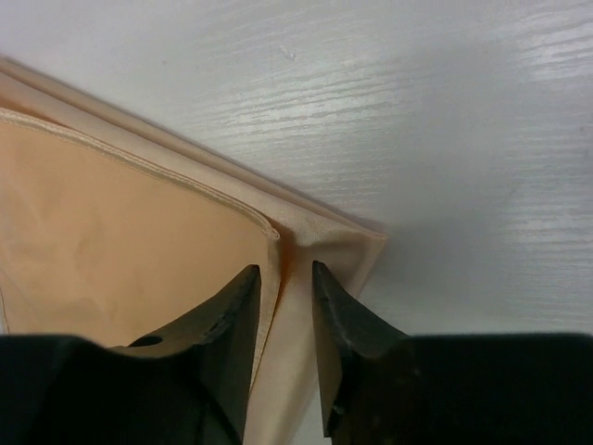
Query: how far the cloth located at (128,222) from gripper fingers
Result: ~0.103 m.
